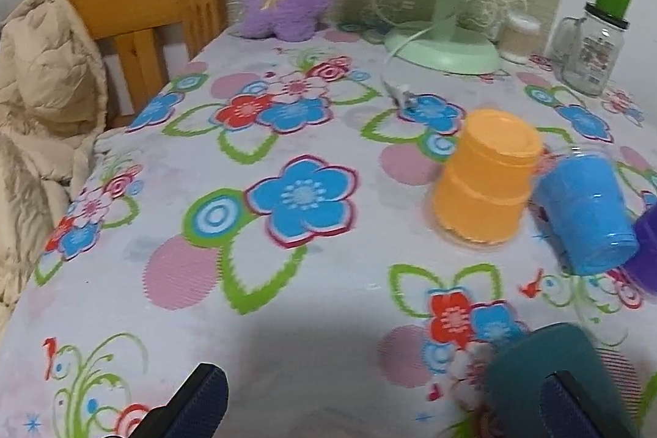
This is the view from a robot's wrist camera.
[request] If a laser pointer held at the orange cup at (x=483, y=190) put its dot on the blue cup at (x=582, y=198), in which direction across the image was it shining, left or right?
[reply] right
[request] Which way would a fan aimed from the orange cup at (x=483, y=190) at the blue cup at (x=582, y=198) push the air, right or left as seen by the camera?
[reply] right
